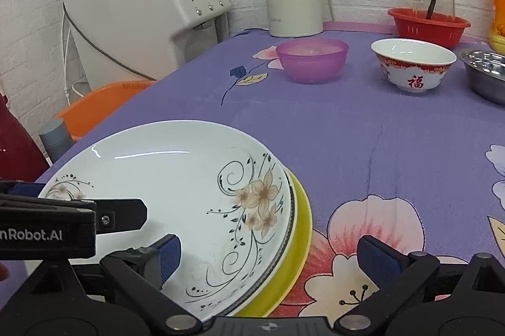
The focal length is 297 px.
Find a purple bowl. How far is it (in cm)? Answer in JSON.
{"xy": [312, 59], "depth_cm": 34.9}
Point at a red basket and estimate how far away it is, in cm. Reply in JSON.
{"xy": [429, 24], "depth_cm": 45.4}
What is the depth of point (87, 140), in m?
0.333
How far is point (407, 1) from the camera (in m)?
0.592
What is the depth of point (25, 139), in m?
0.363
